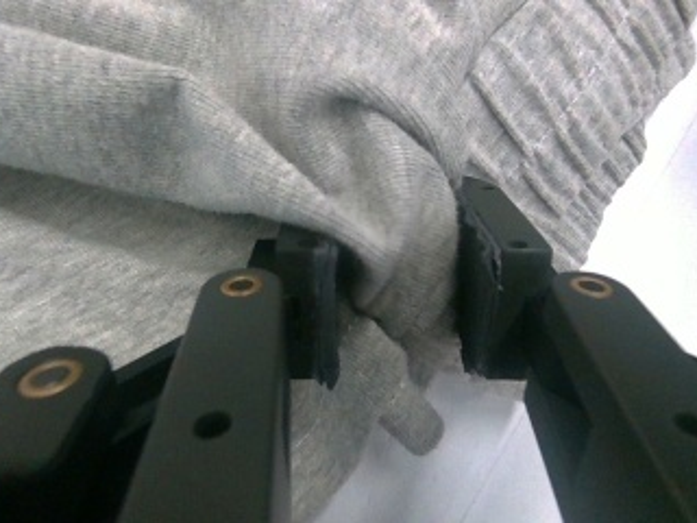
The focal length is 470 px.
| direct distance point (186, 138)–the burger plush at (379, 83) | Burger plush not found |
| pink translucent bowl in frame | No |
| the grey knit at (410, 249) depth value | 0.088 m |
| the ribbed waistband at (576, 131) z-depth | 0.107 m |
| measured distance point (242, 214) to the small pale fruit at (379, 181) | Small pale fruit not visible |
